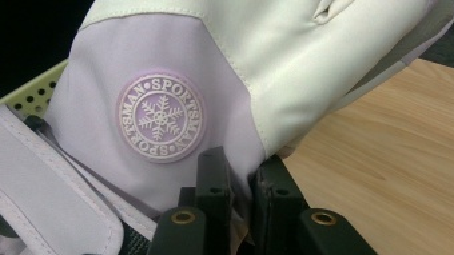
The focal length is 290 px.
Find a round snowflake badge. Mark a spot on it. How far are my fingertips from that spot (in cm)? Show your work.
Where the fingertips would meet: pixel (230, 176), depth ≈ 11.2 cm
Round snowflake badge: pixel (159, 108), depth ≈ 9.2 cm
Ahead = object depth − fingertip depth = 9.2 − 11.2 = -2.0 cm
Right of the fingertips ≈ -2.4 cm
Down from the fingertips ≈ -2.3 cm
Distance = √(ahead² + right² + down²) = √((-2.0)² + (-2.4)² + (-2.3)²) = 3.9 cm
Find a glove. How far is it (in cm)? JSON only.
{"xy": [195, 76], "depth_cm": 9.1}
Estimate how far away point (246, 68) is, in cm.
9.2
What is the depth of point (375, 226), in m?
0.252
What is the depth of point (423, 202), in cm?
25.7
